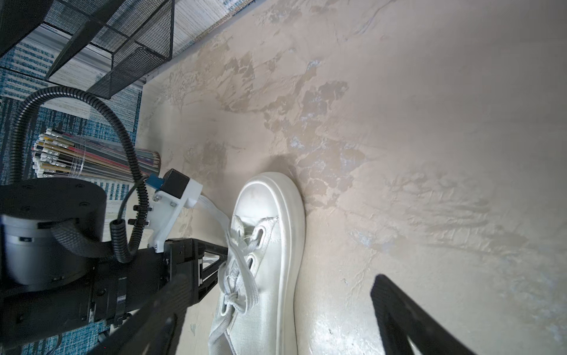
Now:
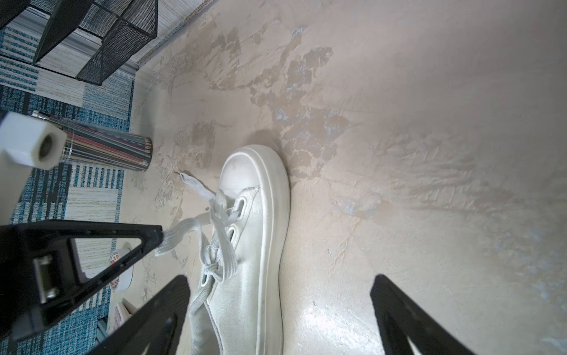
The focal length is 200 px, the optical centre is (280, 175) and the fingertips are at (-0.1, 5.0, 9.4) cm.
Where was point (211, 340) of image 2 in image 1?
out of view
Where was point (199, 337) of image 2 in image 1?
out of view
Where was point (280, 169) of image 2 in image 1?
[296, 198]
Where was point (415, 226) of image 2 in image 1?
[431, 263]
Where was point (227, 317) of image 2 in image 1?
[248, 348]
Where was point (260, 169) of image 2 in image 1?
[278, 198]
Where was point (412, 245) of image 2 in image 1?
[429, 281]
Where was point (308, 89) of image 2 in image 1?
[323, 120]
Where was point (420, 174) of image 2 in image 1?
[436, 213]
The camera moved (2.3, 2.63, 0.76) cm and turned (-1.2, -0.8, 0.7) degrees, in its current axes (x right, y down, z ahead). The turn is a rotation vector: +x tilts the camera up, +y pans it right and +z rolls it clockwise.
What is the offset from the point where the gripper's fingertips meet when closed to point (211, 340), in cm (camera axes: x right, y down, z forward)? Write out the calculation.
Match in image 1: out of view, so can't triangulate
Depth ≈ 19.8 cm
Right of the camera ≈ -6.9 cm
Down from the camera ≈ 15.3 cm
From the fingertips = (right, down, depth) - fingertips = (-6.9, 15.3, 19.8) - (-0.1, 5.0, 9.4) = (-6.8, 10.3, 10.4) cm
Between the fingers? no
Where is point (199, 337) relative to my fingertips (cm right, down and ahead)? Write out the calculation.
Match in image 1: out of view, so can't triangulate
Depth ≈ 20.2 cm
Right of the camera ≈ -8.2 cm
Down from the camera ≈ 15.4 cm
From the fingertips = (right, down, depth) - fingertips = (-8.2, 15.4, 20.2) - (-0.1, 5.0, 9.4) = (-8.1, 10.4, 10.8) cm
Between the fingers? no
